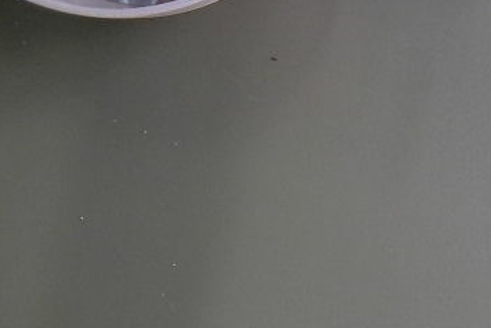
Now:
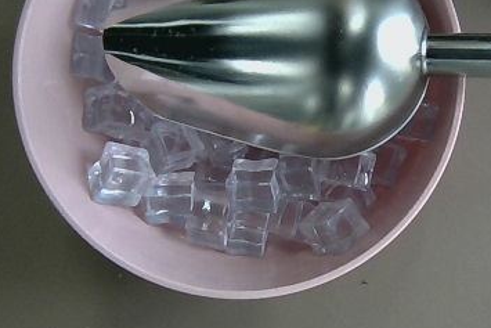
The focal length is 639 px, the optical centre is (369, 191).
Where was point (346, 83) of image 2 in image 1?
out of view
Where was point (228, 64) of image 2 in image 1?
out of view
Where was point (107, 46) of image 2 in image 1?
out of view
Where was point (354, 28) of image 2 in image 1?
out of view
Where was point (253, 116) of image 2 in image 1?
out of view
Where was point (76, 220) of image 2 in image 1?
out of view
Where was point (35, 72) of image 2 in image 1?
out of view
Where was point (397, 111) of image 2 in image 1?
out of view
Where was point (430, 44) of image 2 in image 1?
out of view
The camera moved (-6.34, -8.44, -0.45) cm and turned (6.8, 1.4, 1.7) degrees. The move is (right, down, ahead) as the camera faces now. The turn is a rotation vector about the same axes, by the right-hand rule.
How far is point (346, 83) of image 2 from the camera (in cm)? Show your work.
In image 1: out of view, so can't triangulate
Estimated depth ≈ 27.1 cm
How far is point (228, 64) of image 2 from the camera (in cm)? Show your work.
In image 1: out of view, so can't triangulate
Estimated depth ≈ 27.9 cm
